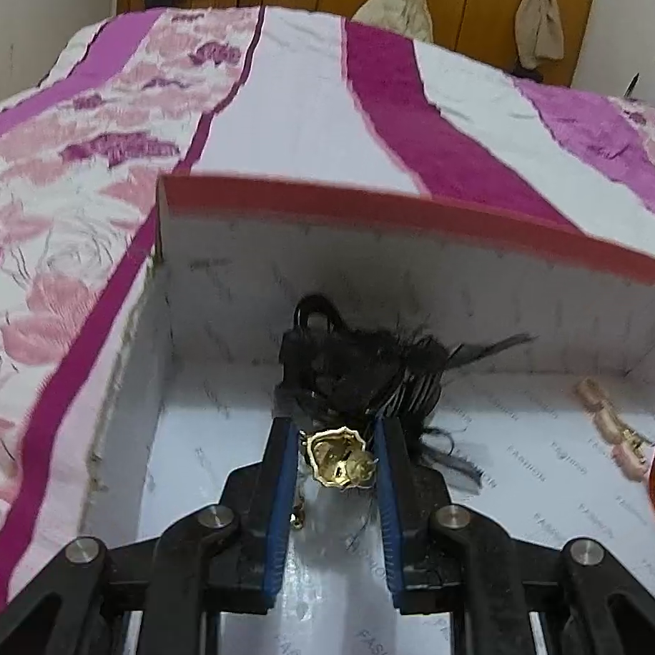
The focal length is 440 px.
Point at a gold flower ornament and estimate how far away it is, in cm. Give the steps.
Position in the image: (338, 465)
Endpoints: (338, 428), (341, 490)
Apparent size = √((341 − 338)² + (490 − 428)²) = 62 px
True size ≈ 1.8 cm
Distance = focal length × true size ÷ apparent size = 440 × 1.8 ÷ 62 = 12.8 cm
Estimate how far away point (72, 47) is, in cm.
73.7
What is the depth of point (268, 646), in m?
0.10
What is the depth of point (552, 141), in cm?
77.9
